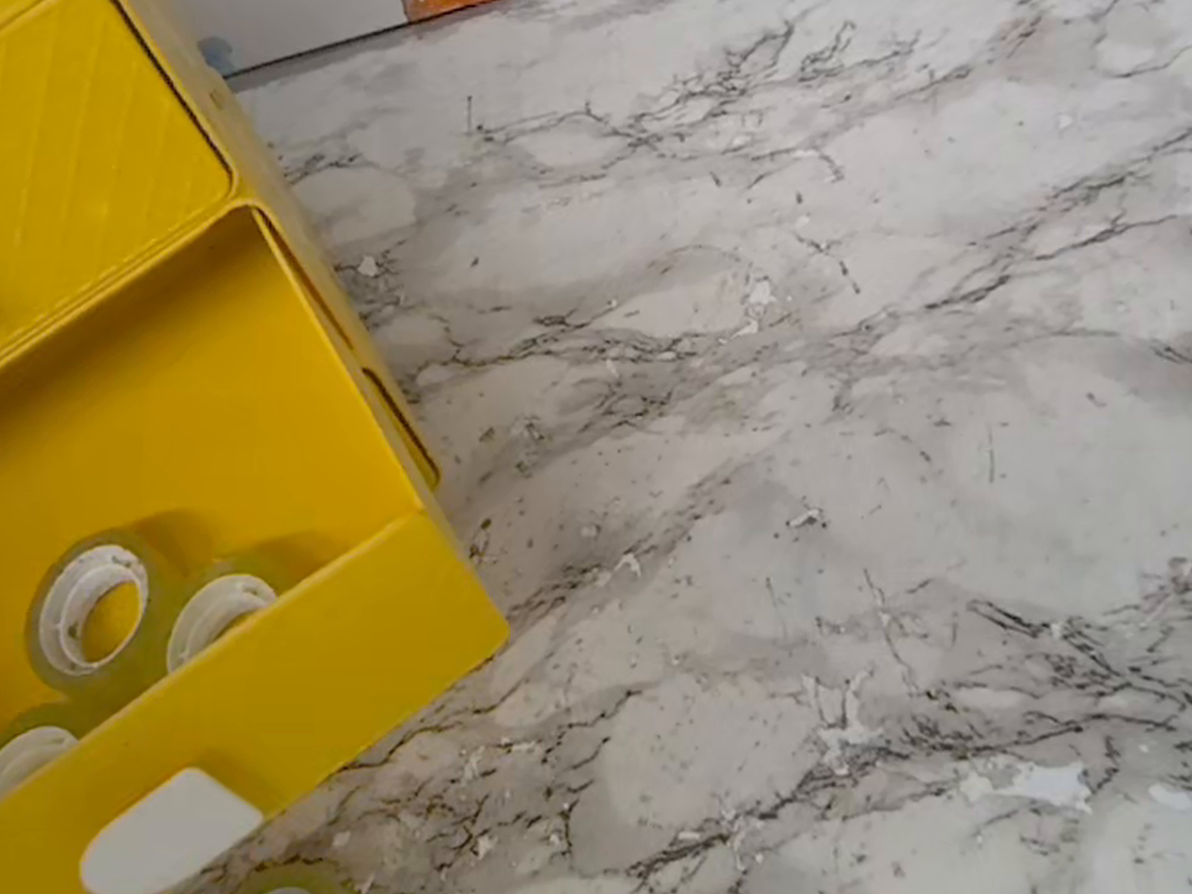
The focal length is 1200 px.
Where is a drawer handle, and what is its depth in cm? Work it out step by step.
Pixel: (191, 818)
Opposite edges: (91, 893), (230, 790)
Size in the image = √((230 − 91)² + (893 − 790)²) = 173 px
Actual size ≈ 4.0 cm
Distance from the camera = focal length × actual size / size in the image = 1200 × 4.0 / 173 = 27.7 cm
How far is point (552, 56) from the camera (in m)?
0.571
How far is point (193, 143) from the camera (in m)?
0.317
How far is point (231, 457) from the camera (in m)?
0.390
